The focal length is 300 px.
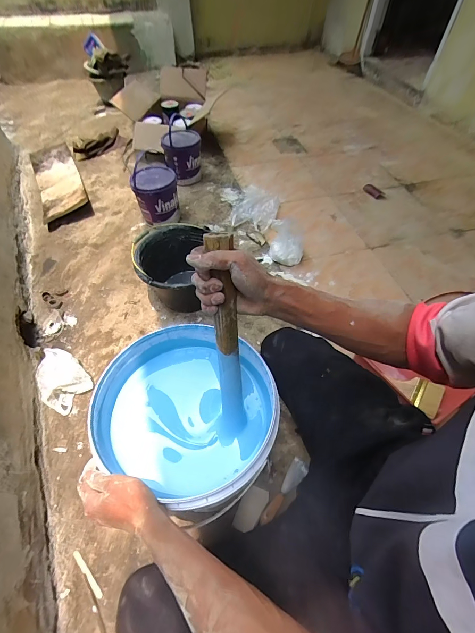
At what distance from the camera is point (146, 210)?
4.322 feet

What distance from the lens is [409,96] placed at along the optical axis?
2.244 metres

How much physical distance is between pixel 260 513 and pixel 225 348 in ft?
1.593

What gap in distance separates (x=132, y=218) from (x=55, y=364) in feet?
2.799

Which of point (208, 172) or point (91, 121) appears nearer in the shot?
point (208, 172)

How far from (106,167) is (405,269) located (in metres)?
1.598

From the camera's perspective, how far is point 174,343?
2.006 ft

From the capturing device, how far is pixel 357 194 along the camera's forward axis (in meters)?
1.552

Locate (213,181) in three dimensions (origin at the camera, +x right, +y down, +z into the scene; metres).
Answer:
(-0.128, -0.697, 1.627)

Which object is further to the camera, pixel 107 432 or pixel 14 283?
pixel 14 283

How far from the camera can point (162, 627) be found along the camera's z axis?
0.406m

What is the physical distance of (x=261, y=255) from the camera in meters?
1.265

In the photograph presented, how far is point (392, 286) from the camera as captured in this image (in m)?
1.162

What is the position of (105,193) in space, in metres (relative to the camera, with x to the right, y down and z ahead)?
(-0.657, -0.604, 1.542)

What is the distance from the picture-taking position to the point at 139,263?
0.980 metres

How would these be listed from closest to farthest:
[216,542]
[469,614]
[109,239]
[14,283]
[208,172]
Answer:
[469,614] < [216,542] < [14,283] < [109,239] < [208,172]

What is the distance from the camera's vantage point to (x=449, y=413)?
0.755 m

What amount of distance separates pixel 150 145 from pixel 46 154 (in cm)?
59.3

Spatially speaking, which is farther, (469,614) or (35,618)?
(35,618)

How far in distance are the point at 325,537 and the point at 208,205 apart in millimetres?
1369

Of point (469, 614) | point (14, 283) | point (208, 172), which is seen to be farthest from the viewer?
point (208, 172)

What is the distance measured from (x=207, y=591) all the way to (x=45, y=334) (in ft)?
3.335

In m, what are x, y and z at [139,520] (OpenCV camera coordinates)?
(-0.123, 0.255, 0.362)
